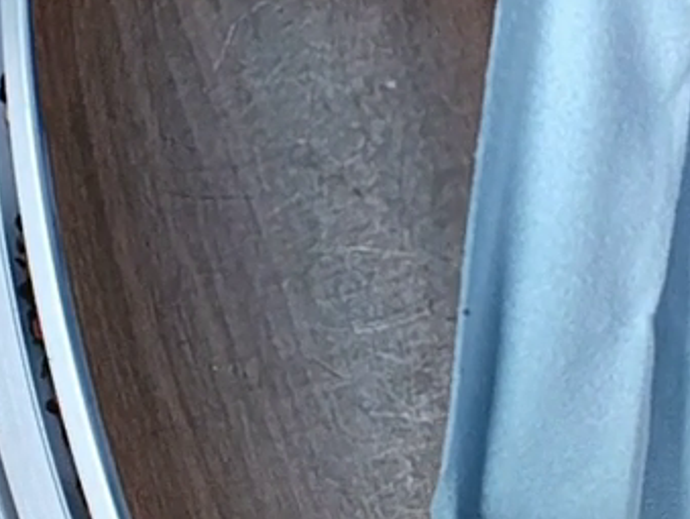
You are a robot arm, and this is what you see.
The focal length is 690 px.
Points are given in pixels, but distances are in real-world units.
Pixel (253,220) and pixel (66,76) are 6.8 cm apart.
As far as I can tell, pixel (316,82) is 13.4 cm from the camera.
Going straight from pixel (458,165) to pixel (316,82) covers 3.4 cm.
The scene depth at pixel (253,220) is 14.0 cm.
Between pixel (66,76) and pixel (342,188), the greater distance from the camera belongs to pixel (66,76).
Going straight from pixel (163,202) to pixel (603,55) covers 10.0 cm.
